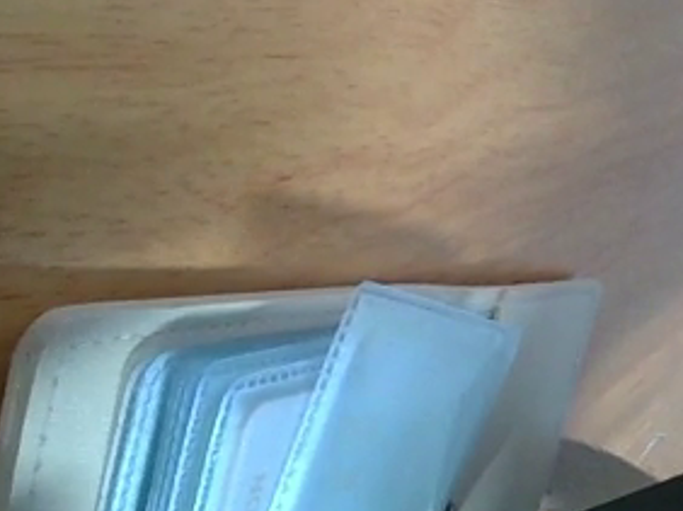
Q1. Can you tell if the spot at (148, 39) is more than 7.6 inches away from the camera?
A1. No

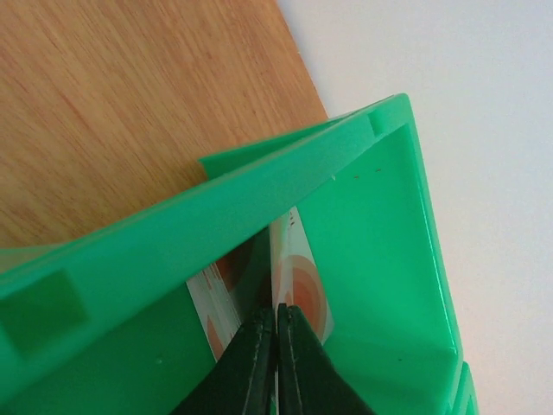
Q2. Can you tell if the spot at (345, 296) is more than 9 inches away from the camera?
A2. No

